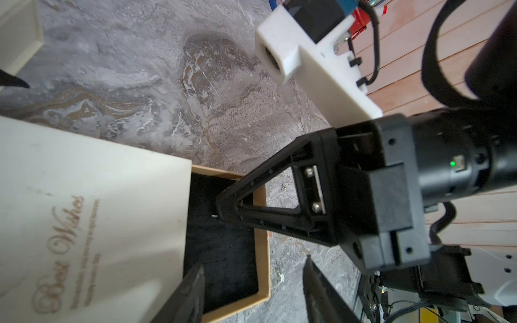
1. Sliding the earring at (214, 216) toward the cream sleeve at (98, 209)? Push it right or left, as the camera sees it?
left
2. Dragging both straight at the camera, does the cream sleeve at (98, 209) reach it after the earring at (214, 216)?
no
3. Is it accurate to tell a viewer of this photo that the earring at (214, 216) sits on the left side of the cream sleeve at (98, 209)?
no
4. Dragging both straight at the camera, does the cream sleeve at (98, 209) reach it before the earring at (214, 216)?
yes
